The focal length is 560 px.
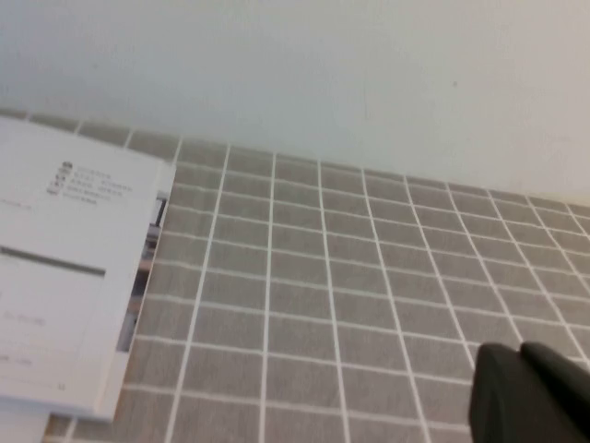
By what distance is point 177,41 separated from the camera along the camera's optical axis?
1.664 ft

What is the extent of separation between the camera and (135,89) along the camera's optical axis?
532 millimetres

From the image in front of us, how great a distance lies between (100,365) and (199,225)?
0.160 m

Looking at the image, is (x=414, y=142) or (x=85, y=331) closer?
(x=85, y=331)

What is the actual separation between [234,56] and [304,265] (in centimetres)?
21.3

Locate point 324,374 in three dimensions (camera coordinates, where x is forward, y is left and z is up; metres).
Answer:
(0.355, -0.020, -0.089)

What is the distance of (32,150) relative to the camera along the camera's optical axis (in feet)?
1.529

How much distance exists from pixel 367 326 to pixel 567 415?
1.045ft

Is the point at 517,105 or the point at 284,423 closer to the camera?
the point at 284,423

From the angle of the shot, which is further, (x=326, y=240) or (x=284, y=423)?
(x=326, y=240)

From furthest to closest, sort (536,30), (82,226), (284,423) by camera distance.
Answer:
(536,30)
(82,226)
(284,423)

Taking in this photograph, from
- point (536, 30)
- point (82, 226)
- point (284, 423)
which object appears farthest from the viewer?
point (536, 30)

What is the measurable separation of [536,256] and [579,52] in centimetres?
19.9

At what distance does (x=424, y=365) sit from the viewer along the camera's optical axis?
384 millimetres

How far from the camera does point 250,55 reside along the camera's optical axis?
0.519 meters

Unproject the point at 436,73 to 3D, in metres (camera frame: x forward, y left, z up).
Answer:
(0.542, -0.138, 0.155)

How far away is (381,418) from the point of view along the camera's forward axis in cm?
33.8

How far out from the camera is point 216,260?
0.421 metres

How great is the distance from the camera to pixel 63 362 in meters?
0.310

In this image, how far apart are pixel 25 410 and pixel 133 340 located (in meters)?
0.074

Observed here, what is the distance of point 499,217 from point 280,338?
319 mm

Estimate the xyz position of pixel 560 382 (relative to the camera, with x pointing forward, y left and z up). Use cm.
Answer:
(9.6, -4.5, -2.5)

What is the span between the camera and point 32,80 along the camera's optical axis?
0.520 meters
